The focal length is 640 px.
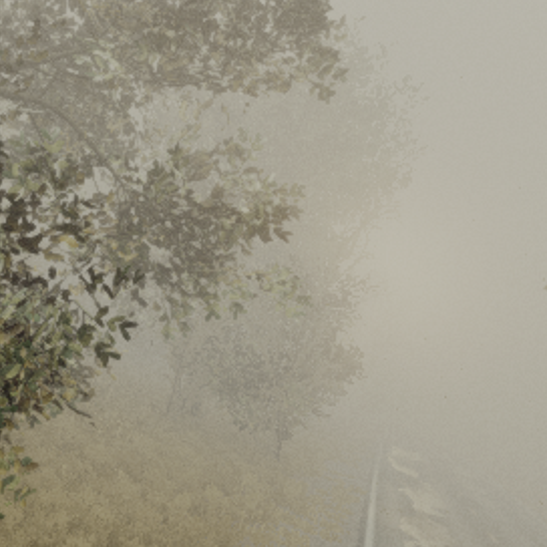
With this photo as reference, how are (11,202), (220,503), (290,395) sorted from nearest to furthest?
(11,202), (220,503), (290,395)

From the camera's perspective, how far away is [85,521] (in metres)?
10.6

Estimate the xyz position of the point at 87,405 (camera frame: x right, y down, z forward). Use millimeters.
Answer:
(-6228, 4227, 20934)

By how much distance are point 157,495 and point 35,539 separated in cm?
445

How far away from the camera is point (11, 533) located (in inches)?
351

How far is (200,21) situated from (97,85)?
118 inches

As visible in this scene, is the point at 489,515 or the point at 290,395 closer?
the point at 290,395

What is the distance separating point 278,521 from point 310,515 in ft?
8.37

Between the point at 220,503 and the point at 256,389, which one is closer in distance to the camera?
the point at 220,503

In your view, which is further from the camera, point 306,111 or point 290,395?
point 306,111

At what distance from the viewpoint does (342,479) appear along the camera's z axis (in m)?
26.9

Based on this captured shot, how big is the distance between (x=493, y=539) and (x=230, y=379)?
9.32m

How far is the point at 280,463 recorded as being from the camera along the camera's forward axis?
23023 millimetres

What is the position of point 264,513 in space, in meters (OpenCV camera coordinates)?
(-0.43, 5.40, 15.91)

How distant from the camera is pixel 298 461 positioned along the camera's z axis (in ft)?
77.6

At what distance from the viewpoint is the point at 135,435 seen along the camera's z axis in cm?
1946

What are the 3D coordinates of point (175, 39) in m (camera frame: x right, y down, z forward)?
(-1.38, -3.28, 8.53)

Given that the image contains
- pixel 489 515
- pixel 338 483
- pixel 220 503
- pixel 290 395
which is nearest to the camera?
pixel 220 503

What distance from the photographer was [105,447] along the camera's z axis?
620 inches

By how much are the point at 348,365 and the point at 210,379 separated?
5.66 m

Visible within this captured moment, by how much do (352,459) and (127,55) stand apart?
28.6m
